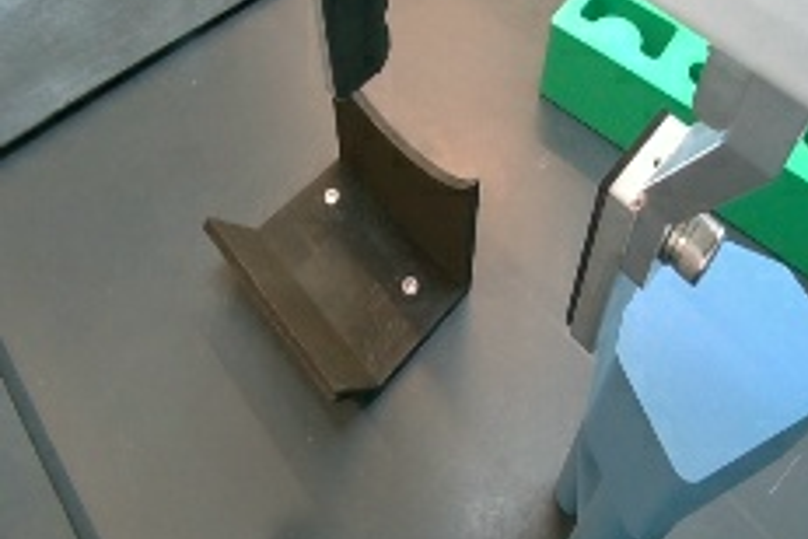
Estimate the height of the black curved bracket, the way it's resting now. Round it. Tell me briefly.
I'd say 0.06 m.

